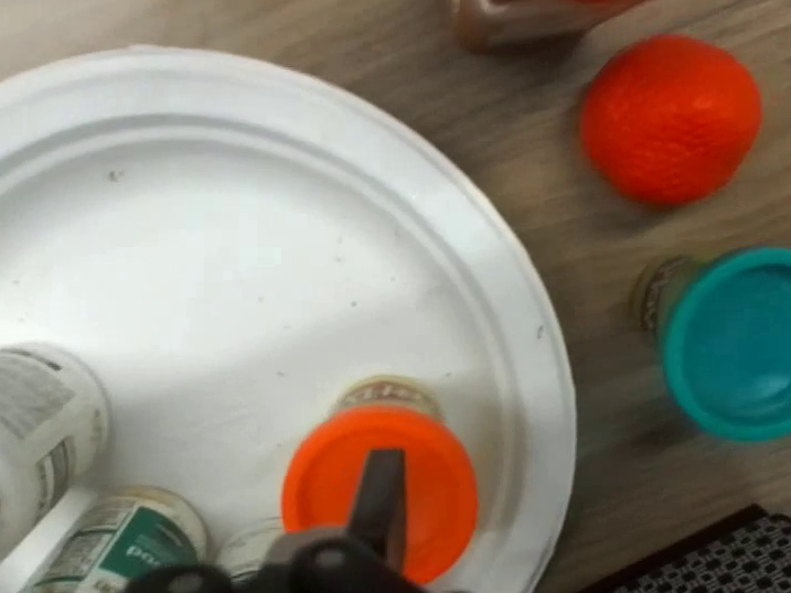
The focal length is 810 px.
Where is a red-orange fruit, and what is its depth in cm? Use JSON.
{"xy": [671, 118], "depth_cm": 19.5}
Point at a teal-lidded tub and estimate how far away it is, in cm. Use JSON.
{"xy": [762, 344], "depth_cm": 21.2}
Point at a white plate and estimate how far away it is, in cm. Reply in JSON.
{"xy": [205, 252], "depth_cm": 23.8}
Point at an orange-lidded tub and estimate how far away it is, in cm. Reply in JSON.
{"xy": [437, 493], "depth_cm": 20.9}
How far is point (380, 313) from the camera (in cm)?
24.7
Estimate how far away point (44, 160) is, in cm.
21.5
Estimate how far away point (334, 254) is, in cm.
24.0
